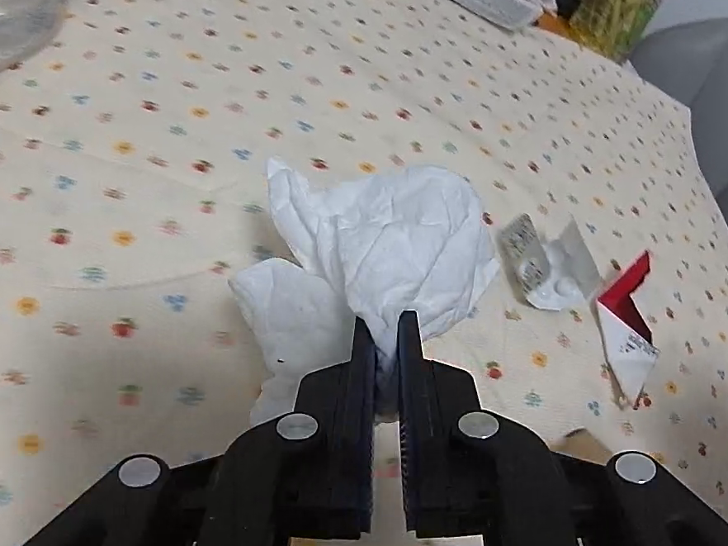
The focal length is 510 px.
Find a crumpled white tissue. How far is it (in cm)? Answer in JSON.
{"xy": [382, 250], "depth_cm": 12.9}
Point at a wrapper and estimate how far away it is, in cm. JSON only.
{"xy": [627, 333], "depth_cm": 22.5}
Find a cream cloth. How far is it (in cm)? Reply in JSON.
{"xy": [52, 168], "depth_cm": 18.3}
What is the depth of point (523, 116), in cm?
35.4
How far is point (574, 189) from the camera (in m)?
0.31
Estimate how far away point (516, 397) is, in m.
0.19
